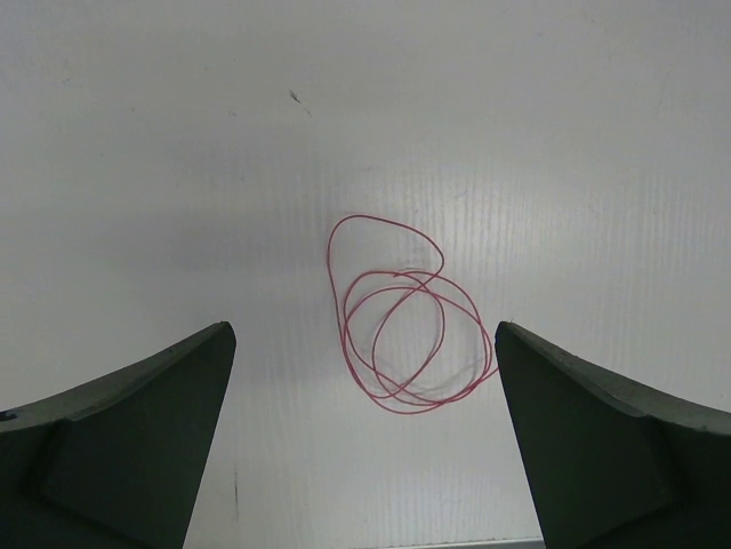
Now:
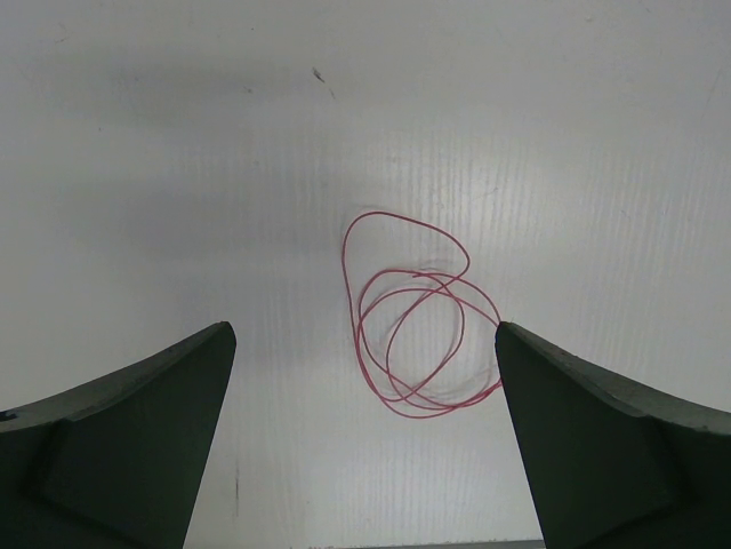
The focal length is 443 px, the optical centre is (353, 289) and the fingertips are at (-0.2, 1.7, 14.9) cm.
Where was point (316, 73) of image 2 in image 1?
[293, 95]
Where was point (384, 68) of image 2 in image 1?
[354, 87]
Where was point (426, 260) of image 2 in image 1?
[404, 261]
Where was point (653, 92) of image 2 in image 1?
[608, 95]
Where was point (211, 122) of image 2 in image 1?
[200, 145]
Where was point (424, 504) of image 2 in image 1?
[419, 503]
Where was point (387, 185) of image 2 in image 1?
[364, 193]
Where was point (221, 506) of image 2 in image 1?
[221, 509]
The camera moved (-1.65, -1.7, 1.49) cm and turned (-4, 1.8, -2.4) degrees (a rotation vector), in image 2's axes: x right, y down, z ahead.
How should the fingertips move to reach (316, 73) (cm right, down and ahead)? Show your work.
Same point in image 1: (293, 95)
Lens distortion: small
Without the rotation = (293, 95) rotated by (4, -1.8, 2.4) degrees = (286, 53)
Parallax in x = 286 − 316 = -30 px
Pixels from centre = 286 − 353 = -67 px
Depth = (focal length × move right − pixels from centre × move ahead) ÷ parallax = (443 × (-1.65) − (-67) × 1.49) ÷ (-30) = (-730.95 − (-99.83)) ÷ (-30) = -631.12 ÷ (-30) = 21.0 cm
Right of the camera ≈ -1.7 cm
Down from the camera ≈ -10.4 cm
From the fingertips = (right, down, depth) − fingertips = (-1.7, -10.4, 21.0) − (-0.2, 1.7, 14.9) = (-1.5, -12.1, 6.1) cm
If I closed now, would that point be between the fingertips? no
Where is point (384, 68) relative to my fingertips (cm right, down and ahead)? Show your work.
Same point in image 1: (354, 87)
Lens distortion: small
Without the rotation = (354, 87) rotated by (4, -1.8, 2.4) degrees = (349, 48)
Parallax in x = 349 − 384 = -35 px
Pixels from centre = 349 − 353 = -4 px
Depth = (focal length × move right − pixels from centre × move ahead) ÷ parallax = (443 × (-1.65) − (-4) × 1.49) ÷ (-35) = (-730.95 − (-5.96)) ÷ (-35) = -724.99 ÷ (-35) = 20.7 cm
Right of the camera ≈ 1.5 cm
Down from the camera ≈ -10.5 cm
From the fingertips = (right, down, depth) − fingertips = (1.5, -10.5, 20.7) − (-0.2, 1.7, 14.9) = (1.7, -12.2, 5.8) cm
If I closed now, would that point be between the fingertips? no
